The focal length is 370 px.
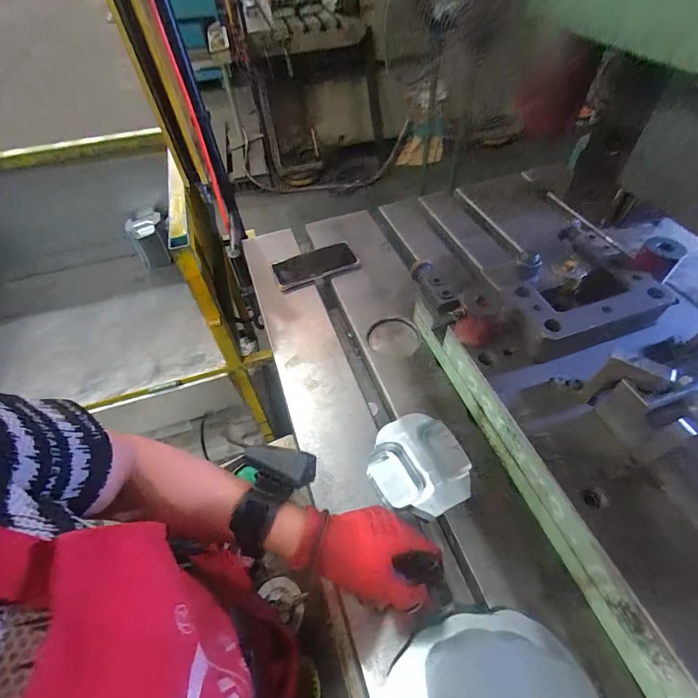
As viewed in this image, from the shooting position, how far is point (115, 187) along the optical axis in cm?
115.5

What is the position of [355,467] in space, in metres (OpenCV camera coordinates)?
(0.008, 0.156, 0.486)

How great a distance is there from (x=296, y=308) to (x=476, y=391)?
0.339 m

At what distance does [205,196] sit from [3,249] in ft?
2.961

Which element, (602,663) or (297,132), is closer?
(602,663)

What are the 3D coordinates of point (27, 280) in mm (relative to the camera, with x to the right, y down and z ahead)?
(-1075, -228, 1235)

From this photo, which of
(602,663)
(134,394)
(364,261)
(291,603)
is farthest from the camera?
(134,394)

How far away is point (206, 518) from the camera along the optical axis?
0.322 meters

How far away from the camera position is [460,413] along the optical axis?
51.3 centimetres

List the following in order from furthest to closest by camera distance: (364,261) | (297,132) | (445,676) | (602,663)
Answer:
1. (297,132)
2. (364,261)
3. (602,663)
4. (445,676)

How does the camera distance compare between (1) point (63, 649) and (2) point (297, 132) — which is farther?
(2) point (297, 132)

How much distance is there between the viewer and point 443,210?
0.813m

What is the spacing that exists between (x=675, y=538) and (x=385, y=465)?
0.277 metres

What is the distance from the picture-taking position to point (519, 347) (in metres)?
0.459

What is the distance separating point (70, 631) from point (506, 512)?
0.429 metres

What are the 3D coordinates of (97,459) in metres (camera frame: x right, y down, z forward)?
(-0.197, 0.087, 0.290)

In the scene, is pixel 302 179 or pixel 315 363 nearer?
pixel 315 363

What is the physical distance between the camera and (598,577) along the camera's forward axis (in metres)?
0.352

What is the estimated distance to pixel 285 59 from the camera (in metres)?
2.021

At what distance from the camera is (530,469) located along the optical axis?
413 mm

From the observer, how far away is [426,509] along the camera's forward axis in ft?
1.303

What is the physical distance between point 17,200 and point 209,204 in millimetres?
835

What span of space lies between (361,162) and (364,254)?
84.87 inches
